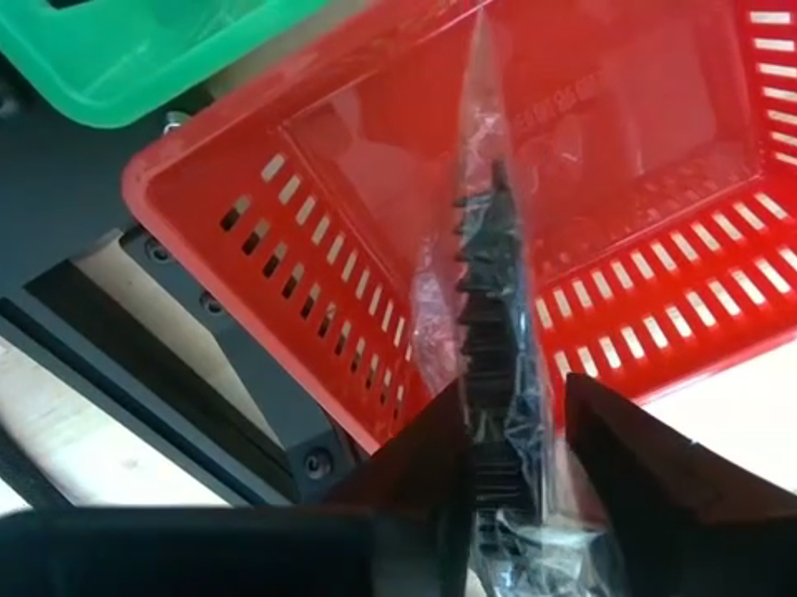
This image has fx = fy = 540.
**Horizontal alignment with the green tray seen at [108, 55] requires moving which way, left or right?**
Left

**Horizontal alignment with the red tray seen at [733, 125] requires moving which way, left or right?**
Right

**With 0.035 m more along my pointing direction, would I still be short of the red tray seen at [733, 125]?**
Yes

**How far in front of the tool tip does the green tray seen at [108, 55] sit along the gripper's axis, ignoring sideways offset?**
12 mm

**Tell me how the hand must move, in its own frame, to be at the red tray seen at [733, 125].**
67 mm to the right; 51 mm up; 75 mm forward

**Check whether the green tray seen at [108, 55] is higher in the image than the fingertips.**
Yes

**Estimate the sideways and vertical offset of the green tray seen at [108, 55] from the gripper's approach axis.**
80 mm to the left; 65 mm up

